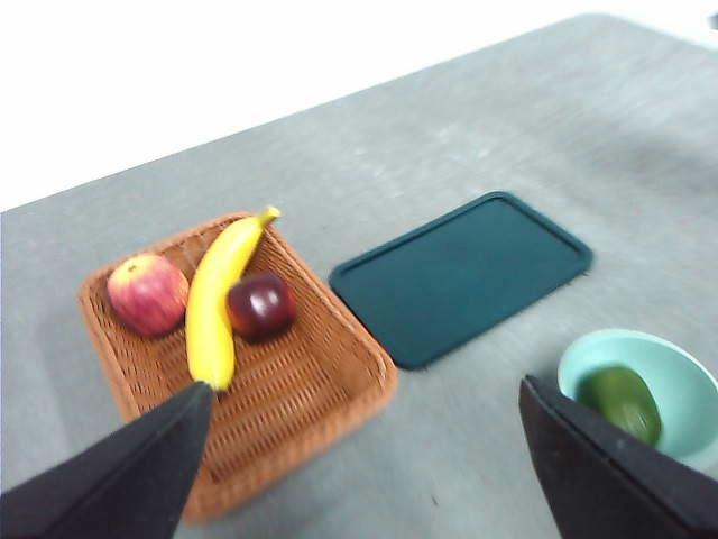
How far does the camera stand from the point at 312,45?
2.648ft

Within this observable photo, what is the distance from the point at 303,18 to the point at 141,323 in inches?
21.00

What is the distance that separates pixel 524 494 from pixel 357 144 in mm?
541

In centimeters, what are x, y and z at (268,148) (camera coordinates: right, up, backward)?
(-15.0, 18.4, -77.5)

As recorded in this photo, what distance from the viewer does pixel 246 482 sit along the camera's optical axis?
35.4 cm

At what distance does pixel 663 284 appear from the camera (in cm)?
54.3

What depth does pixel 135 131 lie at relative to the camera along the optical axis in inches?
29.02

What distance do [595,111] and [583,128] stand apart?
5.7 cm

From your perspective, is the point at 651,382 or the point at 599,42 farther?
the point at 599,42

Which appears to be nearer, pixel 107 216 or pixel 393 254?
pixel 393 254

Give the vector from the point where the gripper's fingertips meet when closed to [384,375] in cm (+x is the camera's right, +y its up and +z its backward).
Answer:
(1.3, -5.5, -28.2)

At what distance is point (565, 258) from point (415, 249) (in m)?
0.168

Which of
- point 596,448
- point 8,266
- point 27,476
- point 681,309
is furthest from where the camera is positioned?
point 8,266

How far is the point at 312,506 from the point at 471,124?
60.6cm

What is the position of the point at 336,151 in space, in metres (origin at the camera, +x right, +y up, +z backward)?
(-0.047, 0.178, -0.763)

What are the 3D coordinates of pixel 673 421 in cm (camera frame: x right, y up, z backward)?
(25.3, -12.5, -42.3)

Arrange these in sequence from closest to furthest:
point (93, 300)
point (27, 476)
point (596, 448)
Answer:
point (596, 448) < point (27, 476) < point (93, 300)

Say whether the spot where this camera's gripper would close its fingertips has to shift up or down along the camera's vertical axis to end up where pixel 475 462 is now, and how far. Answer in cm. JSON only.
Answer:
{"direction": "down", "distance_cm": 12.8}

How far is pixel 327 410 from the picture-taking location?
17.63 inches

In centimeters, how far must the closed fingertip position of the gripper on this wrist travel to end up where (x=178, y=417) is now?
4.4

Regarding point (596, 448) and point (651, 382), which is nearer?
point (596, 448)

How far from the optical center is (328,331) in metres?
0.467

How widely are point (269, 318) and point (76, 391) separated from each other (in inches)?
7.91

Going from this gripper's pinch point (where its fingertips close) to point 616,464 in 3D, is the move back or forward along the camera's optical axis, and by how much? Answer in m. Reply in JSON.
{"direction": "back", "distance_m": 0.041}

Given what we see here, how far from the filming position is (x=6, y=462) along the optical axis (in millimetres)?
438

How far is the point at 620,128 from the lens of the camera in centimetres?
76.0

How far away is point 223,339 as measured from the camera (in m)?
0.465
